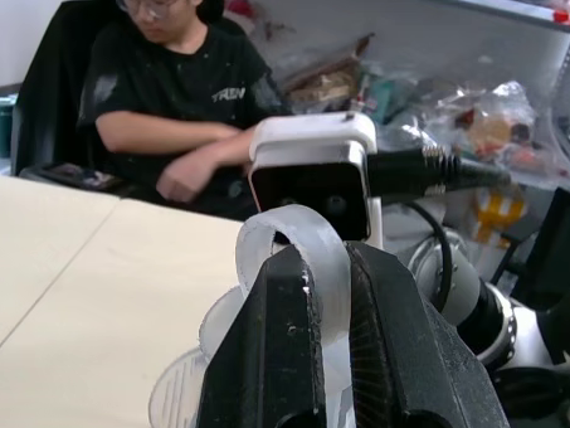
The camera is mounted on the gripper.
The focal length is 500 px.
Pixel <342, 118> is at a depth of 18.4 centimetres.
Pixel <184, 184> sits 105.3 centimetres from the camera.
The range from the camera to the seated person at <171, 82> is 109.5 centimetres.
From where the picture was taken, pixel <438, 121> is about 157.5 centimetres away.
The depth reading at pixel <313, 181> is 18.1 centimetres.
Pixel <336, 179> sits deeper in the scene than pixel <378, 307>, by 10.2 centimetres.
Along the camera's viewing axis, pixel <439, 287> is 27.7 centimetres out.
